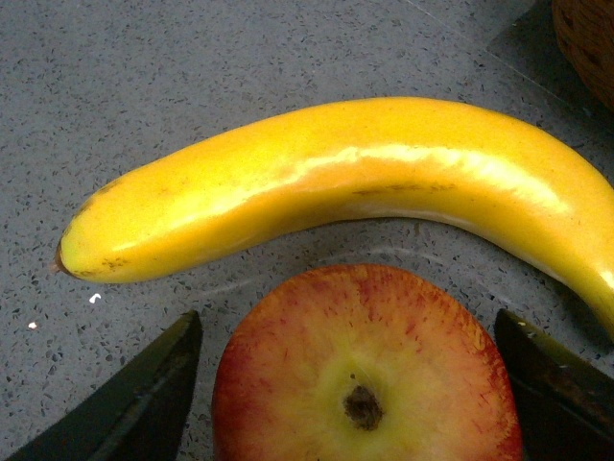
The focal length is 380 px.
Q: The red apple at (x=365, y=376) — depth in meters?
A: 0.068 m
Q: If I'm looking through this camera, how far away is point (x=18, y=92) in meters?
A: 0.187 m
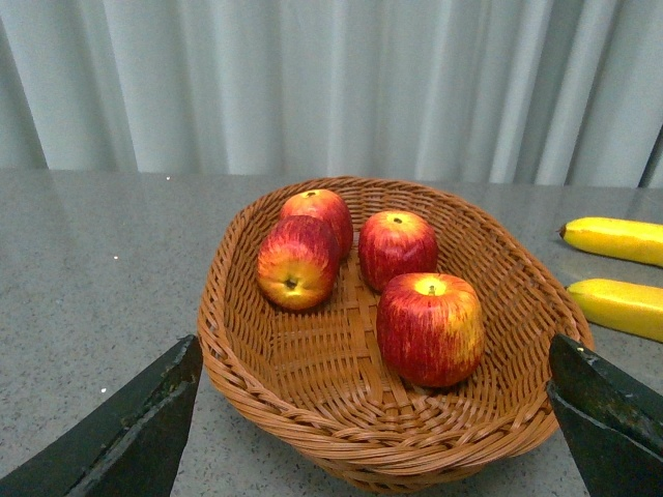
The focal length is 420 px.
Q: Point (x=594, y=250) — depth in meters?
A: 0.452 m
Q: If I'm looking through this camera, how far away is point (x=584, y=199) in meters?
A: 0.607 m
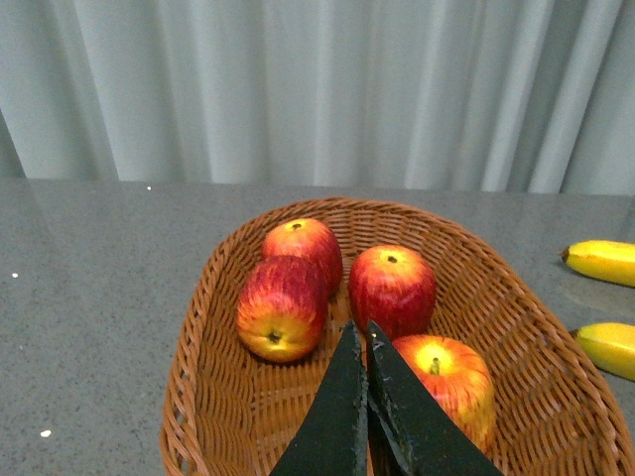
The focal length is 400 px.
Q: Point (x=319, y=238) — depth in meters?
A: 0.328 m
Q: If I'm looking through this camera, how far away is the apples at (x=392, y=288) in meters?
A: 0.287 m
